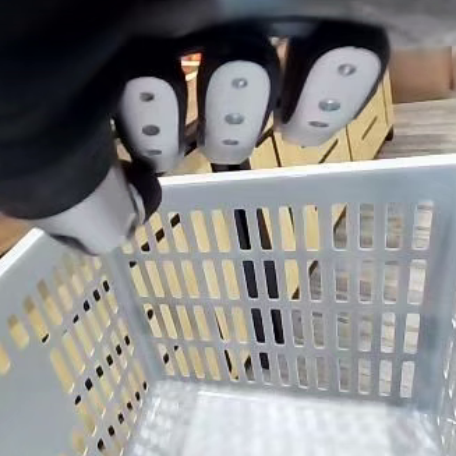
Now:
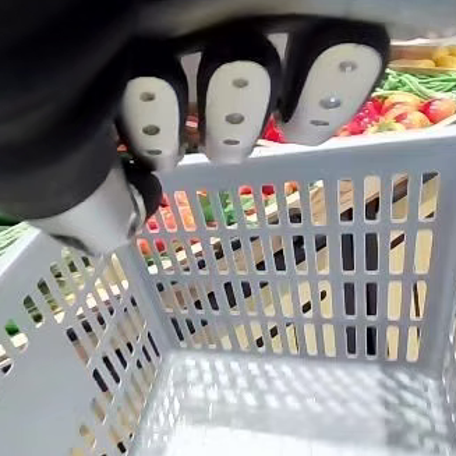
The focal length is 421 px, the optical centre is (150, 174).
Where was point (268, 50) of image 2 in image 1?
on the gripper
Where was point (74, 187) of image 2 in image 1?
on the gripper
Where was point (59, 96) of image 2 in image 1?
on the gripper
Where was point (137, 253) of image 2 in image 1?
out of view
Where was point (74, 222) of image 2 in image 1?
on the gripper
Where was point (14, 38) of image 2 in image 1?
on the gripper
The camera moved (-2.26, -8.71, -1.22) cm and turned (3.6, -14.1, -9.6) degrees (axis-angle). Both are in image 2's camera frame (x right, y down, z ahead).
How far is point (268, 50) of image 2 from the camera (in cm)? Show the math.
Same point in image 1: it moves with the camera, so can't triangulate
Depth by eye ≈ 7.8 cm
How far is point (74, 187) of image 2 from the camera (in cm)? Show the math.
Same point in image 1: it moves with the camera, so can't triangulate
Depth by eye ≈ 7.9 cm
